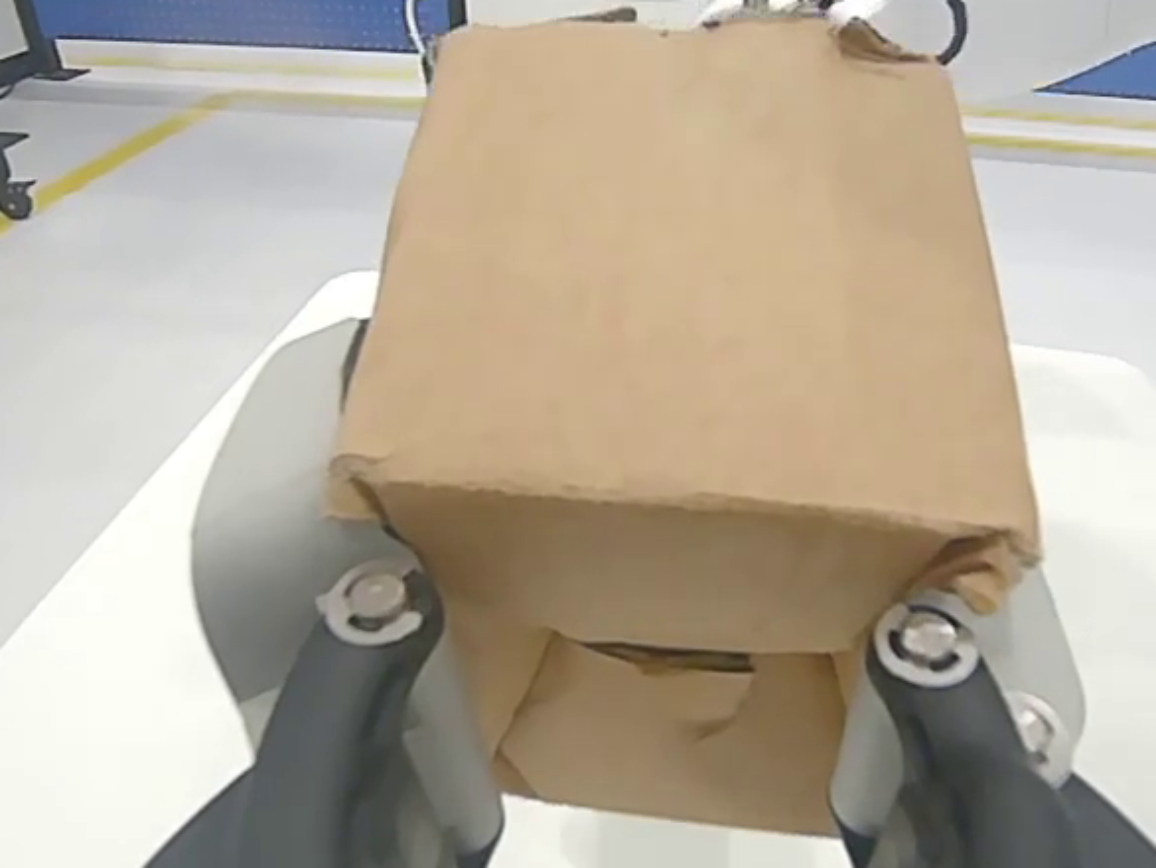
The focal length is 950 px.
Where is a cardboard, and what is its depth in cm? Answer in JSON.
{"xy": [687, 377], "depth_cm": 9.1}
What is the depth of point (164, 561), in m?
0.446
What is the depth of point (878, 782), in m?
0.092
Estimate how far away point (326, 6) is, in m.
3.034
